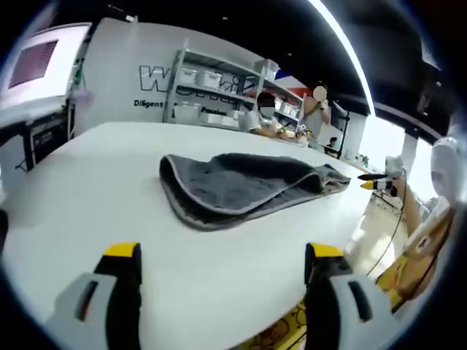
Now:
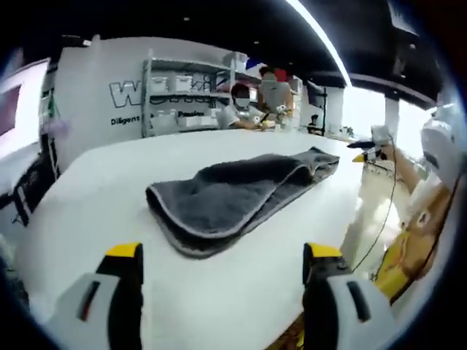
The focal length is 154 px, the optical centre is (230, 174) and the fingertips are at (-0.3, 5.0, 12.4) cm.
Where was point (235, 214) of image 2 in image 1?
[244, 199]
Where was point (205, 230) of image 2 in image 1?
[212, 203]
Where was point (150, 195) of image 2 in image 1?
[164, 165]
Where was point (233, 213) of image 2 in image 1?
[242, 197]
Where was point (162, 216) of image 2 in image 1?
[171, 185]
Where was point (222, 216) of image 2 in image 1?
[230, 197]
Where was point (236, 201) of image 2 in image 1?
[247, 188]
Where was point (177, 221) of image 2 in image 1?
[187, 190]
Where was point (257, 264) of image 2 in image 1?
[258, 249]
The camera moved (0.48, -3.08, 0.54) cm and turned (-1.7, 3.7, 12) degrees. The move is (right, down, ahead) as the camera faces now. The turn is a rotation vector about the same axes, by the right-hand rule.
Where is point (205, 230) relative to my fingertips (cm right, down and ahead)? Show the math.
In image 1: (212, 203)
Lens distortion: too large to triangulate
Depth ≈ 17.3 cm
Right of the camera ≈ -2.9 cm
Down from the camera ≈ 6.6 cm
From the fingertips = (right, down, depth) - fingertips = (-2.9, 6.6, 17.3) - (-0.3, 5.0, 12.4) = (-2.6, 1.6, 4.9) cm
Is that point where the fingertips would close? no
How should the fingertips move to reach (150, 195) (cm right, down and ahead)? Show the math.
In image 1: (164, 165)
Lens distortion: too large to triangulate
Depth ≈ 21.5 cm
Right of the camera ≈ -12.3 cm
Down from the camera ≈ 3.2 cm
From the fingertips = (right, down, depth) - fingertips = (-12.3, 3.2, 21.5) - (-0.3, 5.0, 12.4) = (-12.0, -1.8, 9.1) cm
Is that point where the fingertips would close? no
